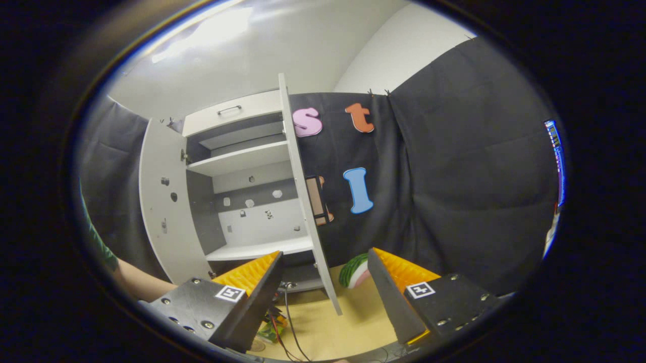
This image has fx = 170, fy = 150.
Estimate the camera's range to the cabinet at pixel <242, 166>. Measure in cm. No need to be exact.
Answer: Around 75 cm.
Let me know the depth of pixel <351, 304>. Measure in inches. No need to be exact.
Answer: Around 21 in.
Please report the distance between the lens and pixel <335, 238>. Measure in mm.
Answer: Around 928 mm.
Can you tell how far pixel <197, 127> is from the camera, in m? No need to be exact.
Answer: Around 0.53 m.
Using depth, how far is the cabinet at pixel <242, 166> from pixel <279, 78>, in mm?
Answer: Around 537 mm.
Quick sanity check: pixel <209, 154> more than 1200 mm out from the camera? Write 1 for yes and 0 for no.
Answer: 0
